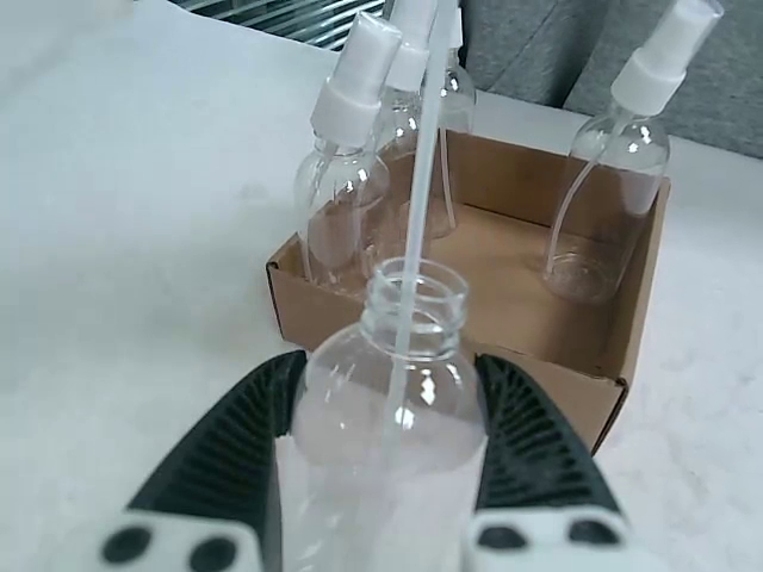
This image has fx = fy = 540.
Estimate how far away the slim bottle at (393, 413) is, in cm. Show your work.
Actual size ≈ 4.1 cm
Opposite edges: (293, 415), (484, 413)
Apparent size = √((484 − 293)² + (415 − 413)²) = 191 px
Distance from the camera = focal length × actual size / apparent size = 540 × 4.1 / 191 = 11.6 cm
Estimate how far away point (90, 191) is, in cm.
36.4
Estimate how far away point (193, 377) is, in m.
0.25
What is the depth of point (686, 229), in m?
0.33
